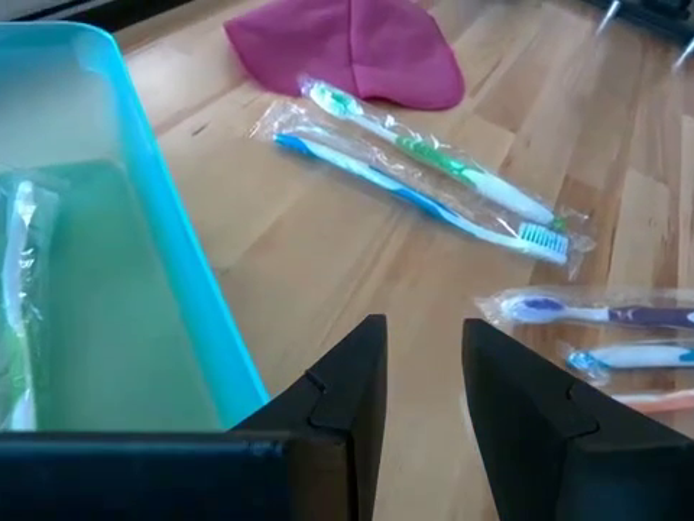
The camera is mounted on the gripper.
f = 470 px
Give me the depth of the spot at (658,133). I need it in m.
0.396 metres
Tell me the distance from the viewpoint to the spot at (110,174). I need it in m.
0.249 metres
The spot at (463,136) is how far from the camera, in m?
0.333 metres
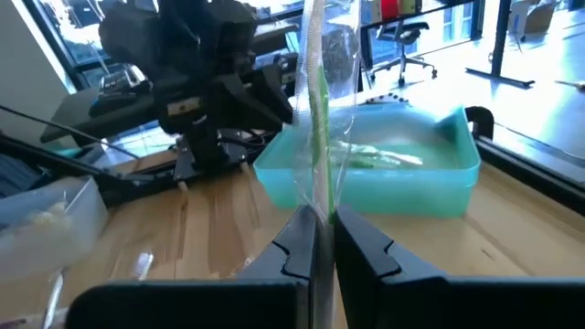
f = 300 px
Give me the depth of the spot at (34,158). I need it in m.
0.430 metres
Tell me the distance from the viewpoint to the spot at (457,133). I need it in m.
0.413 metres
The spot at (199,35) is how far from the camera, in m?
0.310 metres
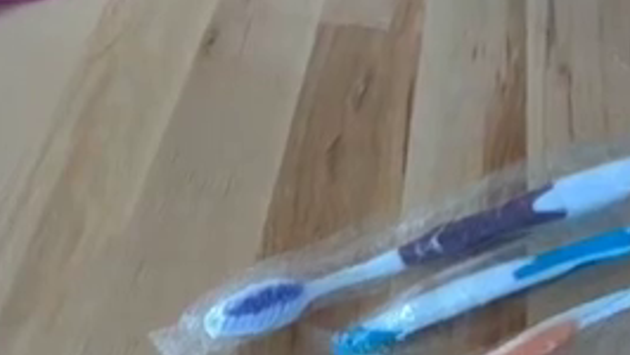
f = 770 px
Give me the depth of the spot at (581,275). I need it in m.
0.242 metres
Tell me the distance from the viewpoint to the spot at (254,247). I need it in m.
0.250 metres
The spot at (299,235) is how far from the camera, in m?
0.254 metres
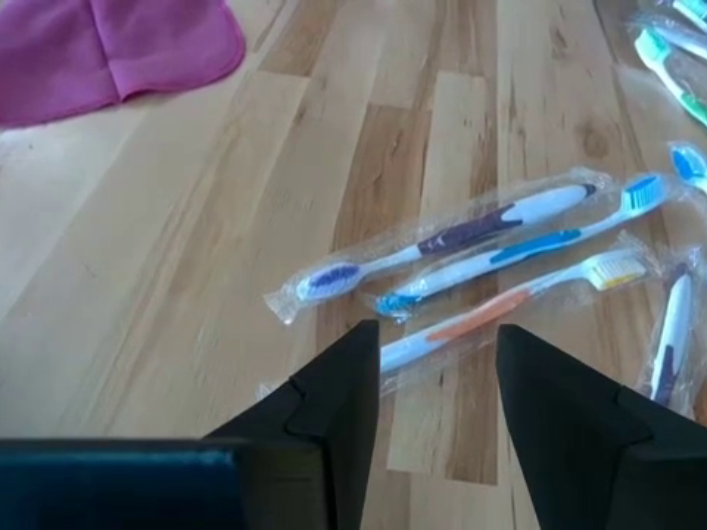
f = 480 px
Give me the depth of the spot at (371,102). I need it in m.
0.322 metres
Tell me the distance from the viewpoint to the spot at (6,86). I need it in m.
0.313 metres
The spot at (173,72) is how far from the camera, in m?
0.334 metres
